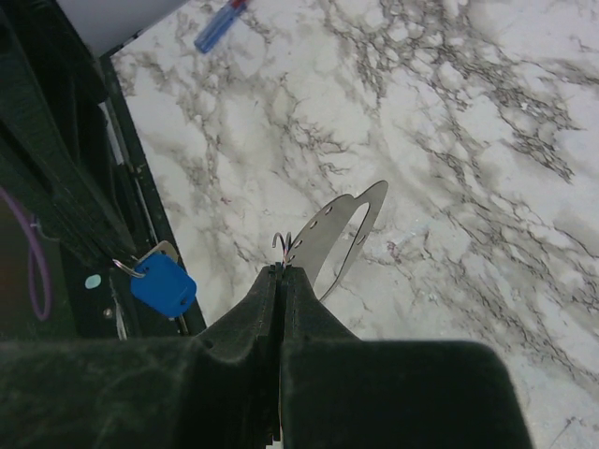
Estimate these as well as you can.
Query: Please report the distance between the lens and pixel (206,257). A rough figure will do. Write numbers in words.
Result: forty-two centimetres
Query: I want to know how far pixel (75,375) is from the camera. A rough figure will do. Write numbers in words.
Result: three centimetres
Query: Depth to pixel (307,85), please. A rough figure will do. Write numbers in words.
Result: forty-six centimetres
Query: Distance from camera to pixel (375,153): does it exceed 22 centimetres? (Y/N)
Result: Y
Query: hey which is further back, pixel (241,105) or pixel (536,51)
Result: pixel (241,105)
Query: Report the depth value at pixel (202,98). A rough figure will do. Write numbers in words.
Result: fifty centimetres
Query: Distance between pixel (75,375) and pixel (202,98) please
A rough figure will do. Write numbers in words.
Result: fifty-two centimetres
